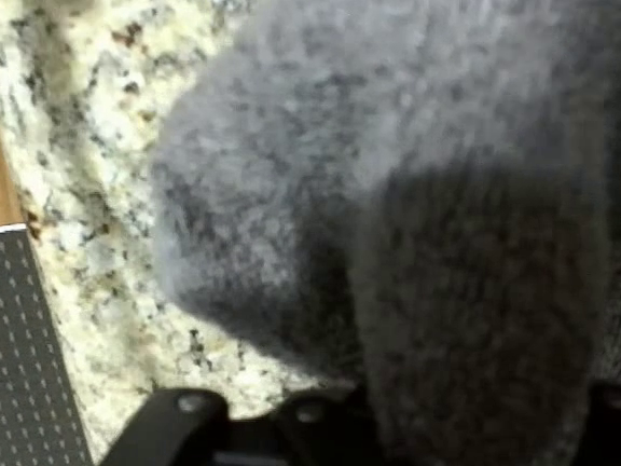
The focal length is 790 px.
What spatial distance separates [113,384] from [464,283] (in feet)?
0.515

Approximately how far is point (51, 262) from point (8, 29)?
6.5 cm

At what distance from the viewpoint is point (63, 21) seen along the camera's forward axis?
21.2cm

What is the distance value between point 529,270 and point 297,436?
44 millimetres

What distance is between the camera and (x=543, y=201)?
0.399ft

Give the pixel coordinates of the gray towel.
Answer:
(436, 45)

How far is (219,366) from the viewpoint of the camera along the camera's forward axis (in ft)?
0.810

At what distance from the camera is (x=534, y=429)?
0.396 feet

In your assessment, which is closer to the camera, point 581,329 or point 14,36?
point 581,329

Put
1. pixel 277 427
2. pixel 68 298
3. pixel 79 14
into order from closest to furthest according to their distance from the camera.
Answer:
pixel 277 427, pixel 79 14, pixel 68 298

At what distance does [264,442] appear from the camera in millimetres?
113

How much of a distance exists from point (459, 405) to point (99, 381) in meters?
0.155

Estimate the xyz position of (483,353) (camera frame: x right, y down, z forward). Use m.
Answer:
(0.027, 0.019, 0.120)

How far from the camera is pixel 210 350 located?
24.5 centimetres

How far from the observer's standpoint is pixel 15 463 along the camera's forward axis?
125.9cm

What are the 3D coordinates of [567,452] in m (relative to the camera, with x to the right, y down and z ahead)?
(0.041, 0.035, 0.122)

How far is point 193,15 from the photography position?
213 millimetres

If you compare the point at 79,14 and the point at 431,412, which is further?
the point at 79,14

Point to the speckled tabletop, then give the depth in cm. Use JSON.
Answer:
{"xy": [112, 261], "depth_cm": 23.3}
